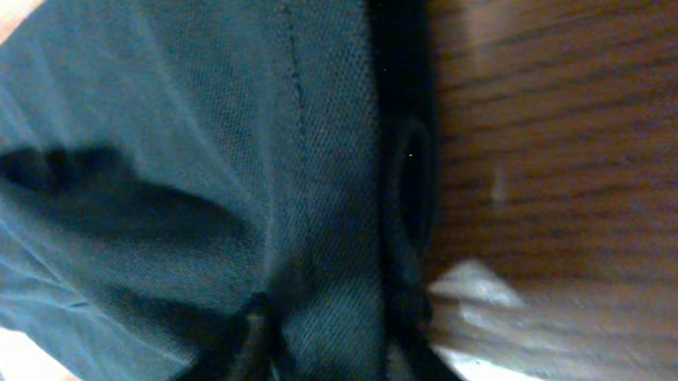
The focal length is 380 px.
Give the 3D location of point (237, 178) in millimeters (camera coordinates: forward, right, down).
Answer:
(101, -27, -3)

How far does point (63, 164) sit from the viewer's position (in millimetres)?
160

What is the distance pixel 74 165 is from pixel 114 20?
0.076 meters

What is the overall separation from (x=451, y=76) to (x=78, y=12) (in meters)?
0.124

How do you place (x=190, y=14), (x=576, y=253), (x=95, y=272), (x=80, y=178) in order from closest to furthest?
(x=576, y=253), (x=190, y=14), (x=95, y=272), (x=80, y=178)

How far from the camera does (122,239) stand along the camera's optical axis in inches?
4.92

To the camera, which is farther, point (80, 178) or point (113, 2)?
point (80, 178)

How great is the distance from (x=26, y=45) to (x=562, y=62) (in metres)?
0.186

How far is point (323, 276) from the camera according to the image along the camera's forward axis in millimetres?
77

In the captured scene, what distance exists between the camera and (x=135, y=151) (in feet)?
0.418

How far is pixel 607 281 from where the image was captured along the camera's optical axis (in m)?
0.065

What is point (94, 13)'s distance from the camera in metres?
0.114

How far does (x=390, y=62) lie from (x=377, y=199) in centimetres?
2.6

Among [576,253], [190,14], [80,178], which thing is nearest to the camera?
[576,253]

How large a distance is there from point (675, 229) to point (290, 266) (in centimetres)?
6.5

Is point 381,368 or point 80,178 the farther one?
point 80,178

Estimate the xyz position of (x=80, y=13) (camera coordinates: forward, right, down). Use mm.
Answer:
(118, -85, -58)

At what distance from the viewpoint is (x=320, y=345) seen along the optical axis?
0.080 metres

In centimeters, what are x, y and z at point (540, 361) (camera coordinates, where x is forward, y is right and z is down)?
(7.6, 3.9, 3.4)

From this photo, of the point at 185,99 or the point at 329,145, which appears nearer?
the point at 329,145

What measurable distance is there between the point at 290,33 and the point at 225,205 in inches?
2.20

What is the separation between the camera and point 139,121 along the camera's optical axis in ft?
0.396

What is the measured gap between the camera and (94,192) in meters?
0.146
